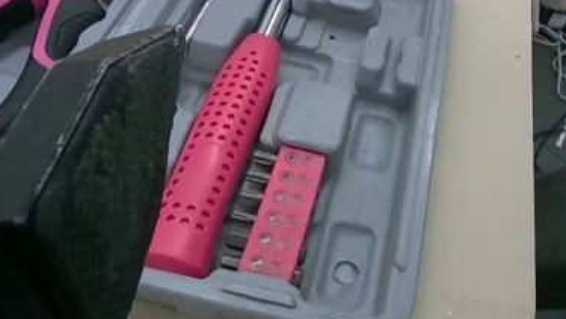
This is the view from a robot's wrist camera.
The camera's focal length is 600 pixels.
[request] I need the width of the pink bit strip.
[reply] 1.7 centimetres
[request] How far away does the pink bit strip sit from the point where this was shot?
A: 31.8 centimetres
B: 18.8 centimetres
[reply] B
